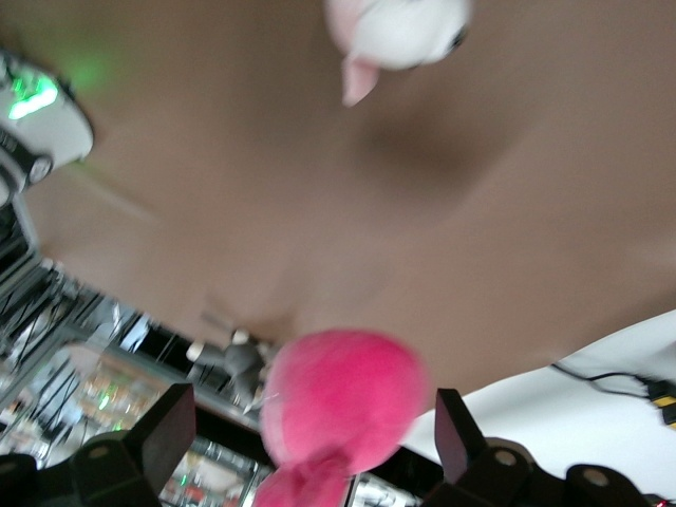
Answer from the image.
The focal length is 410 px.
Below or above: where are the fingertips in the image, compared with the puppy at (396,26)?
Below.
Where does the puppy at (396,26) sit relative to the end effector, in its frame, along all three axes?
Right by 5.7 centimetres / up by 24.1 centimetres / forward by 20.2 centimetres.
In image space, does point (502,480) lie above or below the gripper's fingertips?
Below.
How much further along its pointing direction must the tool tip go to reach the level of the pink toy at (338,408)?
10.9 centimetres.
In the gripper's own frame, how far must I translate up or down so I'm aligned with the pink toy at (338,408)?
Down by 4.9 centimetres.
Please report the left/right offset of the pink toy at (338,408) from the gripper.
Right by 0.8 centimetres.
